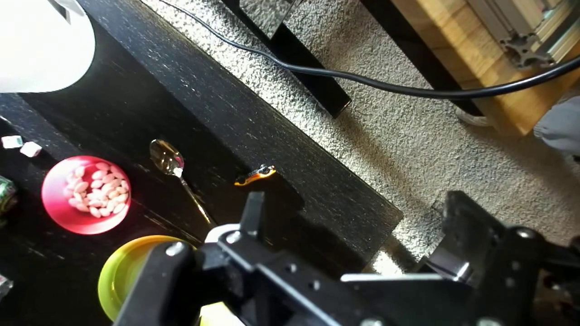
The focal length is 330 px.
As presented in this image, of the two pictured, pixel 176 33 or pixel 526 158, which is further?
pixel 526 158

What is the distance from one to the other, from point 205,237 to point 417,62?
44.3 cm

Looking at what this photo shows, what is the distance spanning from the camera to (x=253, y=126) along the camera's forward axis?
22.74 inches

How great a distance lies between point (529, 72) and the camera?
316 mm

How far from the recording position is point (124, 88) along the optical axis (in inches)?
21.15

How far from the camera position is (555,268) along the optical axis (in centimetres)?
11.2

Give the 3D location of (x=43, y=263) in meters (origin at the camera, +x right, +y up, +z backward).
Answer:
(-0.415, -0.165, -0.556)

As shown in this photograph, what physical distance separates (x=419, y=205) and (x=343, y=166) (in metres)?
0.651

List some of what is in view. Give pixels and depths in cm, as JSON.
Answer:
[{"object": "spoon", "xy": [190, 192], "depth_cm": 57.3}, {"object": "green bowl", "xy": [110, 281], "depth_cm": 56.0}]

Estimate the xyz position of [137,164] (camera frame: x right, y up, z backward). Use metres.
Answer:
(-0.258, 0.001, -0.554)

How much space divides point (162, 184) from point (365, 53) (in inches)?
29.07

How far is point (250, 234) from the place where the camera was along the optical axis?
12.4 cm

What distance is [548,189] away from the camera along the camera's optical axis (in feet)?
4.003

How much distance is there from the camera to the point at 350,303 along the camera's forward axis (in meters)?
0.075

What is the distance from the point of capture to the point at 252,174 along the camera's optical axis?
23.02 inches

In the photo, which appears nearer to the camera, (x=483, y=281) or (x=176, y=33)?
(x=483, y=281)

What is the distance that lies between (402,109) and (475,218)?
3.311 feet

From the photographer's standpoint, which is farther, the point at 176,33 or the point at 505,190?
the point at 505,190
